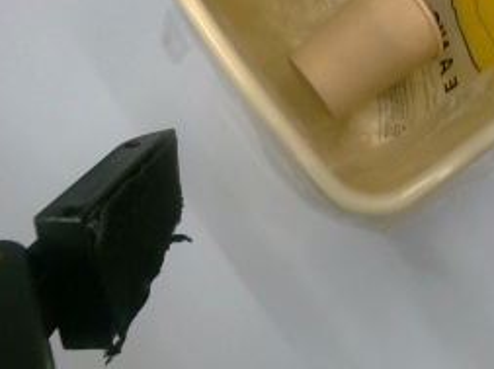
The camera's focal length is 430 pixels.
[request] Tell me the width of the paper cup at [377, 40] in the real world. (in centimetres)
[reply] 8.3
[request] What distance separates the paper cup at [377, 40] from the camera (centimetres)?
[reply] 25.7
